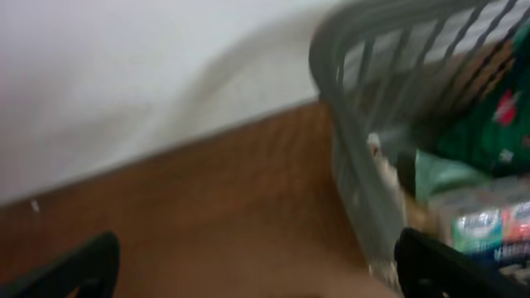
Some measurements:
What lateral and vertical jog brings the TCP onto the line toward the basket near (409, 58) in inches? Leave out the unit. Use signs: + is right and down. (+6.1, -1.3)
Would moving the gripper 4 in in its pointing direction leave it still before the basket? Yes or no? Yes.
